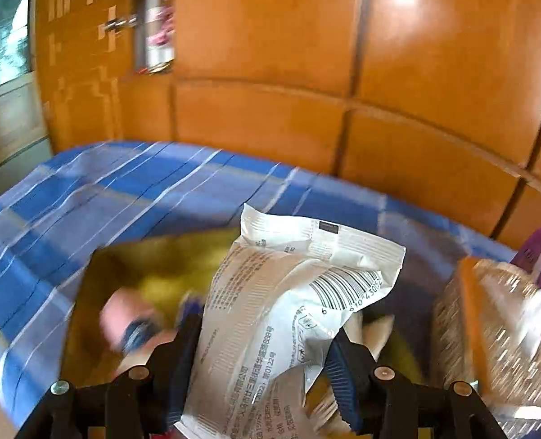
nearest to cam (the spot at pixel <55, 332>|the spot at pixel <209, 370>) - The spot at pixel <209, 370>.
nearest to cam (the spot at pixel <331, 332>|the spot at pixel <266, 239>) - The spot at pixel <331, 332>.
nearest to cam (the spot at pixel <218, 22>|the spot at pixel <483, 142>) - The spot at pixel <483, 142>.
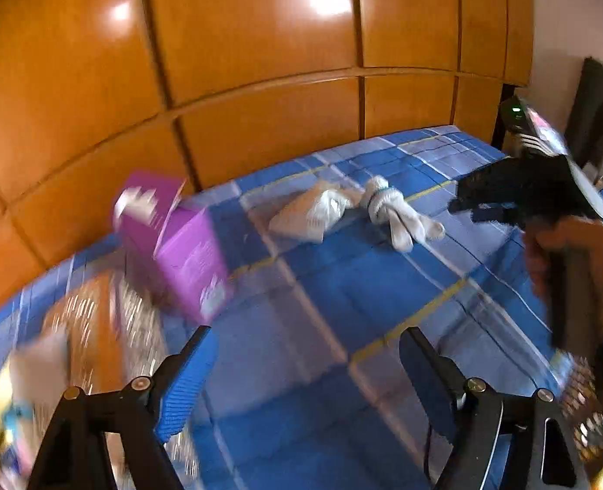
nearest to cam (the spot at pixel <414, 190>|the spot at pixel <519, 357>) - The spot at pixel <519, 357>.
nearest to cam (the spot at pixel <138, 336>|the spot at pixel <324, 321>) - The spot at pixel <138, 336>.
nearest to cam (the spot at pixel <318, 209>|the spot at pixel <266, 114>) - The spot at pixel <318, 209>.
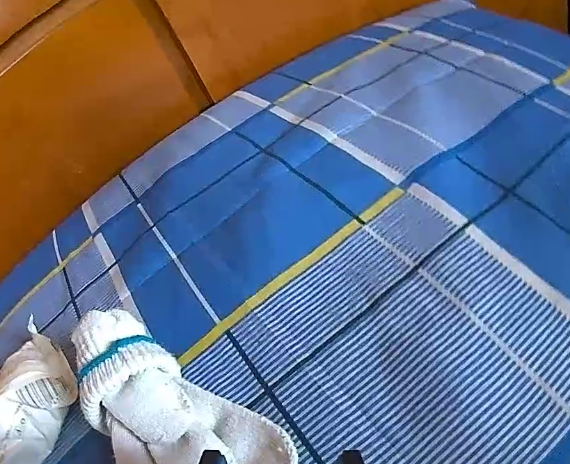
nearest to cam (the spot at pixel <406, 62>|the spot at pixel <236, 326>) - The spot at pixel <236, 326>.
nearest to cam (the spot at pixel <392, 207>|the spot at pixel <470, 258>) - The spot at pixel <470, 258>.
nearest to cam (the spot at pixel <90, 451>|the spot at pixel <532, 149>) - The spot at pixel <90, 451>.
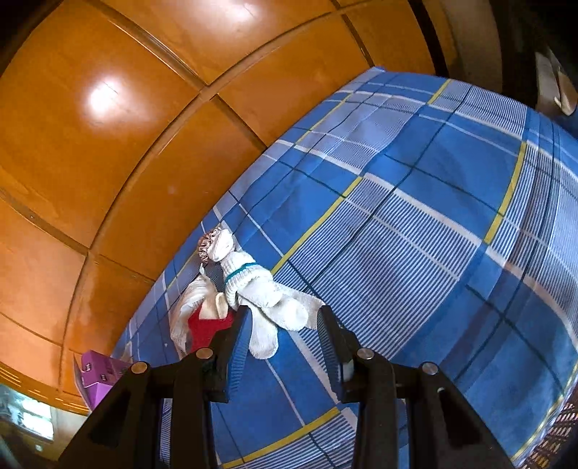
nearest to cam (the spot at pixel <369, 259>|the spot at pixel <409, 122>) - The spot at pixel <369, 259>.
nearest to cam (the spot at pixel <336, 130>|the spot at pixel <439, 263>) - The spot at pixel <439, 263>.
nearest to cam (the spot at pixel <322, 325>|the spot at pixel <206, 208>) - The spot at pixel <322, 325>.
